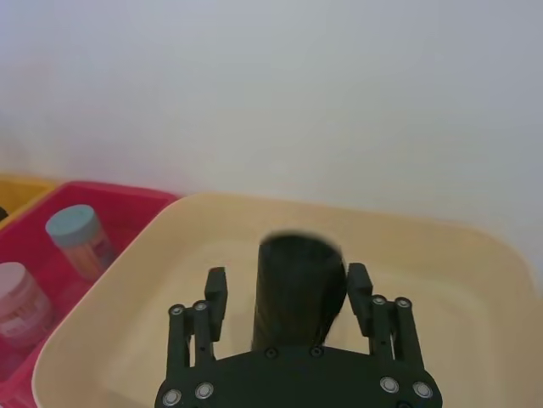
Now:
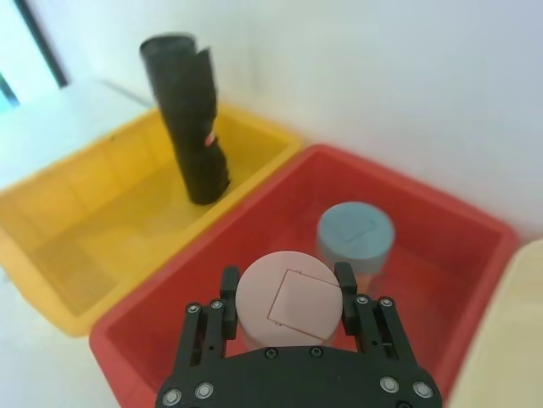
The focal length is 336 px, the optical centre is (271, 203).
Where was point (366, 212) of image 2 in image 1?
[78, 210]
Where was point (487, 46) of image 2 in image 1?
[114, 104]
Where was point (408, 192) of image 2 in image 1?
[121, 195]
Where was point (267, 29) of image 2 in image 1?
[9, 115]
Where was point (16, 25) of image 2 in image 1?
out of view
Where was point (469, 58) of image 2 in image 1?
[111, 111]
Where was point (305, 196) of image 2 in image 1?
hidden
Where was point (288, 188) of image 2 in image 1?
[46, 215]
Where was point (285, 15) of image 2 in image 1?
[15, 105]
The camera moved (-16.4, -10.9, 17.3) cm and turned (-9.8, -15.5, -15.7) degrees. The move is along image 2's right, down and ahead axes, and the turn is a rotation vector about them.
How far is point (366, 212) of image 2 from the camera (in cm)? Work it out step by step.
In image 1: (78, 210)
Lens distortion: small
Without the rotation = (78, 210) rotated by (9.8, 15.5, 15.7) degrees = (193, 118)
Parallax in x = 193 - 366 = -173 px
Pixels from centre = 193 - 271 = -78 px
Depth = (focal length * move right - pixels from centre * move ahead) / parallax = (336 * (-16.4) - (-78) * 17.3) / (-173) = (-5510.4 - (-1349.4)) / (-173) = -4161 / (-173) = 24.1 cm
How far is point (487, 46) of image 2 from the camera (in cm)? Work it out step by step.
In image 1: (114, 104)
Lens distortion: small
Without the rotation = (114, 104) rotated by (9.8, 15.5, 15.7) degrees = (246, 21)
Parallax in x = 246 - 487 = -241 px
Pixels from centre = 246 - 271 = -25 px
Depth = (focal length * move right - pixels from centre * move ahead) / parallax = (336 * (-16.4) - (-25) * 17.3) / (-241) = (-5510.4 - (-432.5)) / (-241) = -5077.9 / (-241) = 21.1 cm
